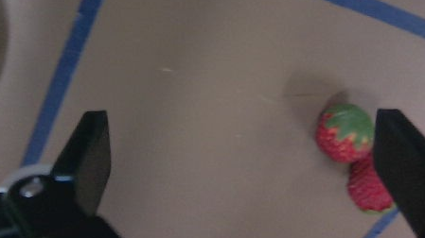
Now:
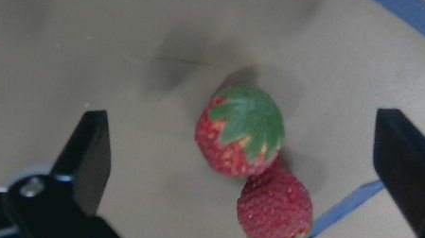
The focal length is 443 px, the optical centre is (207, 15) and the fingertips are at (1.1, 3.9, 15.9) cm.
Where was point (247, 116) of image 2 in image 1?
[351, 121]
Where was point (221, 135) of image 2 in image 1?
[337, 136]
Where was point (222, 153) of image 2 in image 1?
[338, 147]
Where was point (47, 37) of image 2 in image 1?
[214, 95]
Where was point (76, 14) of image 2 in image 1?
[231, 78]
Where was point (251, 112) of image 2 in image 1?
[352, 119]
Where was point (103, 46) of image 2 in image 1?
[248, 94]
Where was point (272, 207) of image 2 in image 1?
[373, 182]
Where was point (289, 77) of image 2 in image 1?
[369, 93]
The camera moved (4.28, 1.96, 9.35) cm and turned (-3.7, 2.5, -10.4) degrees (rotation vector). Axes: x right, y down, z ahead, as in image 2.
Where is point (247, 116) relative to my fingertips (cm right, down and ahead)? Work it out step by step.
In image 1: (351, 121)
Lens distortion: small
With the camera's turn undone = (351, 121) rotated by (3.7, -2.5, 10.4) degrees = (310, 112)
Disparity in x = 310 − 247 = 63 px
Pixels from centre = 310 − 207 = 103 px
Depth = (focal length × move right − pixels from centre × move ahead) ÷ disparity = (443 × 4.28 − 103 × 9.35) ÷ 63 = (1896.04 − 963.05) ÷ 63 = 932.99 ÷ 63 = 14.8 cm
Right of the camera = (x − centre x) × depth ÷ focal length = (247 − 207) × 14.8 ÷ 443 = 1.3 cm
Down from the camera = (y − centre y) × depth ÷ focal length = (116 − 15) × 14.8 ÷ 443 = 3.4 cm
From the fingertips = (right, down, depth) − fingertips = (1.3, 3.4, 14.8) − (1.1, 3.9, 15.9) = (0.2, -0.5, -1.1) cm
Is that point where the fingertips would close? yes
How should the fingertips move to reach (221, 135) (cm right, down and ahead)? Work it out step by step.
In image 1: (337, 136)
Lens distortion: small
With the camera's turn undone = (337, 136) rotated by (3.7, -2.5, 10.4) degrees = (294, 124)
Disparity in x = 294 − 221 = 73 px
Pixels from centre = 294 − 207 = 87 px
Depth = (focal length × move right − pixels from centre × move ahead) ÷ disparity = (443 × 4.28 − 87 × 9.35) ÷ 73 = (1896.04 − 813.45) ÷ 73 = 1082.59 ÷ 73 = 14.8 cm
Right of the camera = (x − centre x) × depth ÷ focal length = (221 − 207) × 14.8 ÷ 443 = 0.5 cm
Down from the camera = (y − centre y) × depth ÷ focal length = (135 − 15) × 14.8 ÷ 443 = 4.0 cm
From the fingertips = (right, down, depth) − fingertips = (0.5, 4.0, 14.8) − (1.1, 3.9, 15.9) = (-0.6, 0.1, -1.1) cm
Is that point where the fingertips would close? yes
